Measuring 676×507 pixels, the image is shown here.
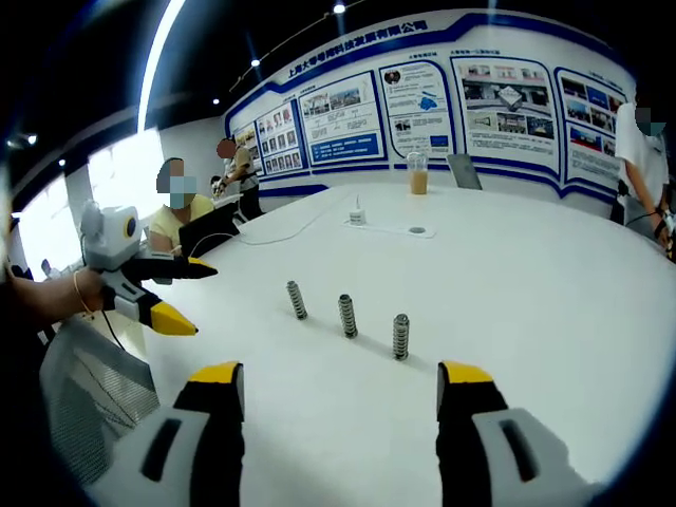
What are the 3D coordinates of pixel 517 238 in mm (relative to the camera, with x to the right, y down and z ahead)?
(414, -55, 404)

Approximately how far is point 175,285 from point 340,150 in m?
2.515

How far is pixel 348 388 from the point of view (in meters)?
0.197

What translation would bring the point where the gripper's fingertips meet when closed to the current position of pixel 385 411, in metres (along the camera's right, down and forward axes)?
(0.035, 0.075, 0.041)

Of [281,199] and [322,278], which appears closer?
[322,278]

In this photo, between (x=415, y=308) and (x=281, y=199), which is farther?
(x=281, y=199)

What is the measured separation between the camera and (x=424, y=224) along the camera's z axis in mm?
547

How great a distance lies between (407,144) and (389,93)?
1.937ft

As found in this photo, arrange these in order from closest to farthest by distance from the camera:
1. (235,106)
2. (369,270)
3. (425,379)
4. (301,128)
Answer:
1. (425,379)
2. (369,270)
3. (301,128)
4. (235,106)

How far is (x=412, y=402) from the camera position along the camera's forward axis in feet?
0.553

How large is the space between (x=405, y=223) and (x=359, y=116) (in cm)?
215.5

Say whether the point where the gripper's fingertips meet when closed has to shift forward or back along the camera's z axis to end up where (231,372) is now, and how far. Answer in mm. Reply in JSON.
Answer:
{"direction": "back", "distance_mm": 28}

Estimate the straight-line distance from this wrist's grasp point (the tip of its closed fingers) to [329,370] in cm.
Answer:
11.2

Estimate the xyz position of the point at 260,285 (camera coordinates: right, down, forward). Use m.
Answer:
(-0.155, 0.046, 0.400)

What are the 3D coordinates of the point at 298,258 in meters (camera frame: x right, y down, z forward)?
(-0.096, -0.007, 0.481)

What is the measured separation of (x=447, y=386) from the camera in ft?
0.280

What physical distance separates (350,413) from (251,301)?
0.849 ft

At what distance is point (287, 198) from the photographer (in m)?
3.583

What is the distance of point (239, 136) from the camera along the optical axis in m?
3.590

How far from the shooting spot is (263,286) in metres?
0.395

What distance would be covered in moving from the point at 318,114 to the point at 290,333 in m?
2.885

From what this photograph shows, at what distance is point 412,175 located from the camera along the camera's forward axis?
80.7cm

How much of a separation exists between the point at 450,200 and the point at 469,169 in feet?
2.014

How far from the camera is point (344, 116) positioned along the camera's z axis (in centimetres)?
219.8

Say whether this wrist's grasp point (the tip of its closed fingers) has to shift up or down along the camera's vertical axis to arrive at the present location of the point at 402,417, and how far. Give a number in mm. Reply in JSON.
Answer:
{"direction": "down", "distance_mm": 78}

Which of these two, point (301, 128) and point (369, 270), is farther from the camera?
point (301, 128)

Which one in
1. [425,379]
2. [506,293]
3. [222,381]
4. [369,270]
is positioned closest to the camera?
[222,381]
